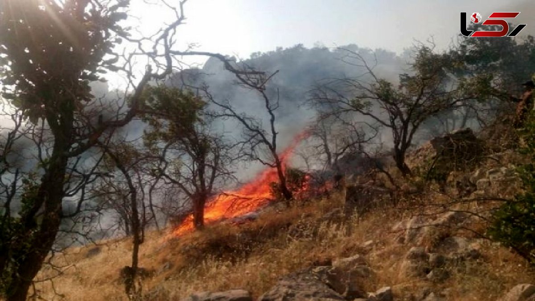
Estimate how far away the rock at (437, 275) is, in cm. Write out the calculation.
Opposite edges: (426, 275), (449, 274)
True size ≈ 29.6 cm
Size in pixels = √((449 - 426)² + (275 - 274)²) = 23 px
Focal length ≈ 440 px
Distance from the camera = focal length · true size / size in pixels = 440 · 29.6 / 23 = 566.3 cm
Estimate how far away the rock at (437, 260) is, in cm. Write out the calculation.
Opposite edges: (428, 260), (445, 260)
True size ≈ 23.4 cm
Size in pixels = 445 - 428 = 17 px
Distance from the camera = focal length · true size / size in pixels = 440 · 23.4 / 17 = 605.6 cm
